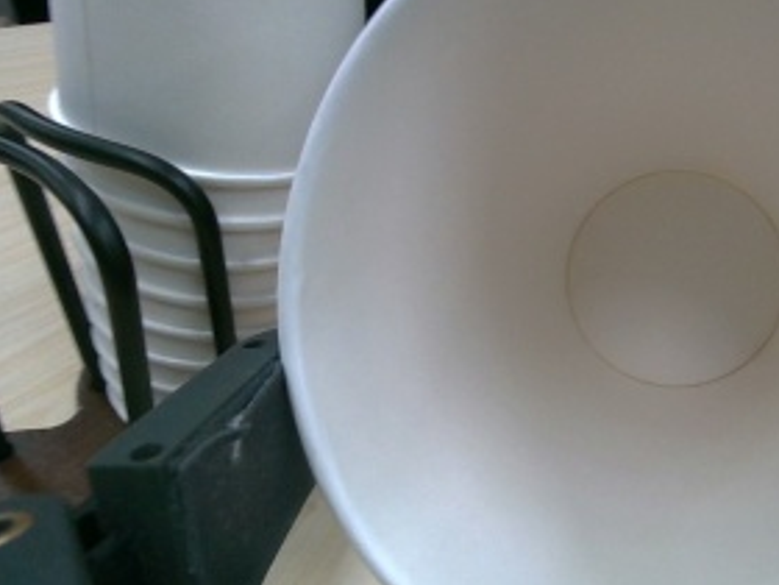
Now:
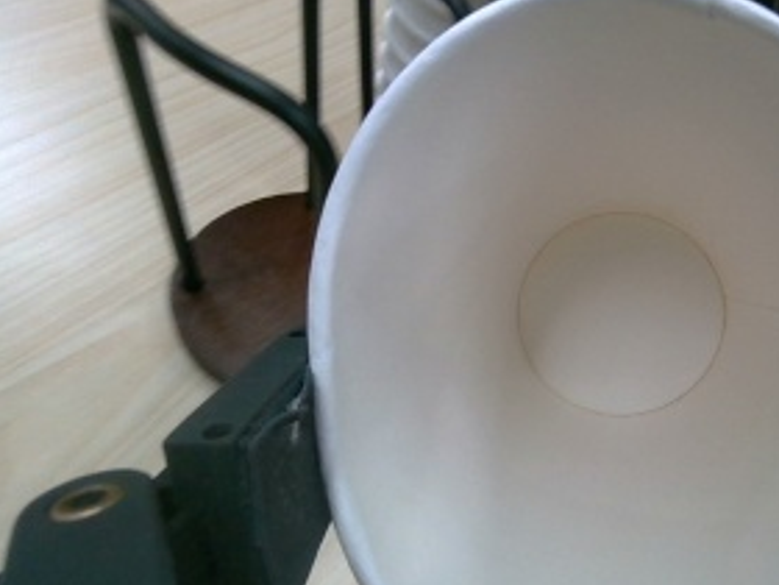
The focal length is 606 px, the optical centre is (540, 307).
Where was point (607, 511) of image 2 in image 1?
out of view
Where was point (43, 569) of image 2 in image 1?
on the gripper
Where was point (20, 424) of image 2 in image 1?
out of view
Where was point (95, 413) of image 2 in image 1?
out of view
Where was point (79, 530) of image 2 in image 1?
on the gripper
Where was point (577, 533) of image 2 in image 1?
out of view
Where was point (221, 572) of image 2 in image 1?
on the gripper
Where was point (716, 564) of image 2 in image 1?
out of view
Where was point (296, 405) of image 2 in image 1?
on the gripper
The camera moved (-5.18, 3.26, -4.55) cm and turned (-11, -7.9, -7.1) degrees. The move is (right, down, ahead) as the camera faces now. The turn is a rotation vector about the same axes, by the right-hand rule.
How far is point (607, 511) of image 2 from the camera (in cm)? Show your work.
Match in image 1: out of view, so can't triangulate
Estimated depth ≈ 10.5 cm
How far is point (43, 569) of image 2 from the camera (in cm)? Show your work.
Match in image 1: it moves with the camera, so can't triangulate
Estimated depth ≈ 5.3 cm
